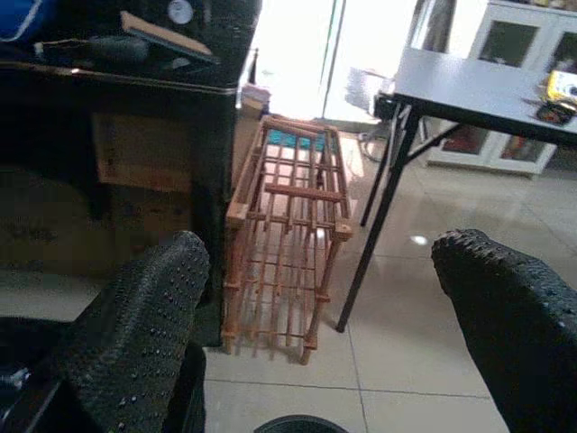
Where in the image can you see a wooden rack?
(288, 253)

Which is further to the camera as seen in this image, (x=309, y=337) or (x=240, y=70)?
(x=309, y=337)

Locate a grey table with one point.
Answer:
[478, 86]

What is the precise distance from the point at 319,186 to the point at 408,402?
1.946 feet

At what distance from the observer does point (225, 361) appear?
3.059 feet

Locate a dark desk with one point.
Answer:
(117,100)

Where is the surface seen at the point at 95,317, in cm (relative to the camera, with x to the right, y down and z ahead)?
(-3.5, 1.8, 6.5)

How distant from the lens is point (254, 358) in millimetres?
951

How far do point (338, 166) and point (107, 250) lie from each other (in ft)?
2.14

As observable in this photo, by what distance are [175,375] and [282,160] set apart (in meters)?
0.84

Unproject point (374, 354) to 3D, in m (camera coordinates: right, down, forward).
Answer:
(0.229, 0.378, 1.020)

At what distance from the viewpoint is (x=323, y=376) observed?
3.098 feet

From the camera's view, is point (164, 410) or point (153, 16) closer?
point (164, 410)

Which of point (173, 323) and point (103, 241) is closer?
point (173, 323)

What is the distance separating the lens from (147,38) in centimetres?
59.3

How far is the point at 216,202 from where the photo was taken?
69.6 cm

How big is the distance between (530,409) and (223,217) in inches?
26.75

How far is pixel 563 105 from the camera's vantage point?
23.78 inches

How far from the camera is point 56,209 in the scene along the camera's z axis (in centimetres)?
88.8

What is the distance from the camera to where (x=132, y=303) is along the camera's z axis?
2.63 inches
